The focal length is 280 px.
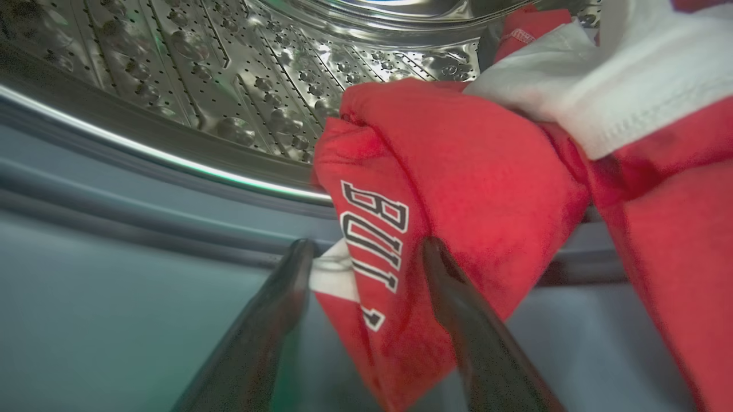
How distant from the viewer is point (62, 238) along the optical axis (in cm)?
8.7

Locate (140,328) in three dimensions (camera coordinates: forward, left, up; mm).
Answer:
(85, 71, -34)

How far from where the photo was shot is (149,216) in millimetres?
96

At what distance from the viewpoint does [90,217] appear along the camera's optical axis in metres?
0.092

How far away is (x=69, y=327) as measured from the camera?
80 millimetres

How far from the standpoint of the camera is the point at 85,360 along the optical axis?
3.10 inches

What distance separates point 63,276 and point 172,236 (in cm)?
3.3

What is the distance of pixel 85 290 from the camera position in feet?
0.278

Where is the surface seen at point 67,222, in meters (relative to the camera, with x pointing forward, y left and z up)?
(0.089, 0.100, -0.001)

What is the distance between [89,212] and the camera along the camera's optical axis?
0.092m

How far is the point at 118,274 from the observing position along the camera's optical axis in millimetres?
90

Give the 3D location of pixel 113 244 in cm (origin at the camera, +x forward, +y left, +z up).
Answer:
(9.2, 8.6, -0.8)

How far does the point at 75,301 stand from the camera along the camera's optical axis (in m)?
0.083

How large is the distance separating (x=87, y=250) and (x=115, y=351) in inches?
1.36
